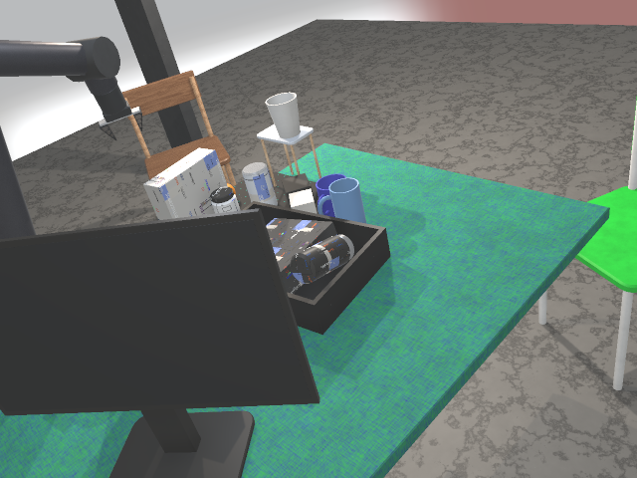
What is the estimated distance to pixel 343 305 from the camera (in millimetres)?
1120

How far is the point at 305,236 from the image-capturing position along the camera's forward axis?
47.99 inches

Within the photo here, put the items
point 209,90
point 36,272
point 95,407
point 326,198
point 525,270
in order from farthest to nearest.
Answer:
point 209,90 → point 326,198 → point 525,270 → point 95,407 → point 36,272

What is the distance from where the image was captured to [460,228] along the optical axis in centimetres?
126.7

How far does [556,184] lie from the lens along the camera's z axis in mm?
3008

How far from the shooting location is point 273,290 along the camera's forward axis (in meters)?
0.68

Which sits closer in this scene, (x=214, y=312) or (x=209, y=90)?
(x=214, y=312)

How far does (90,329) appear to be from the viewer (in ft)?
2.48

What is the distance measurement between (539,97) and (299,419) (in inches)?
142.27

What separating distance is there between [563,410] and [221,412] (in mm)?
1383

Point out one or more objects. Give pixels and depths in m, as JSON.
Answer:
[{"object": "can", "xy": [259, 183], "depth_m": 1.453}, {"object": "cup", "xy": [285, 114], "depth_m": 1.430}]

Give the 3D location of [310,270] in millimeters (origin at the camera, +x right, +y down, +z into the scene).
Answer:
(-16, 60, 1098)

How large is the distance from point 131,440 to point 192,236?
489 millimetres

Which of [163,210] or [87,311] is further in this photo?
[163,210]

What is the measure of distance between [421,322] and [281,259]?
31.0 centimetres

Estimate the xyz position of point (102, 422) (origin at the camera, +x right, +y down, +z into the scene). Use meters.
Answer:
(-0.384, 0.325, 1.014)

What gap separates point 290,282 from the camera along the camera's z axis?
1146 millimetres

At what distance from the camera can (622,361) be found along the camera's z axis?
72.58 inches
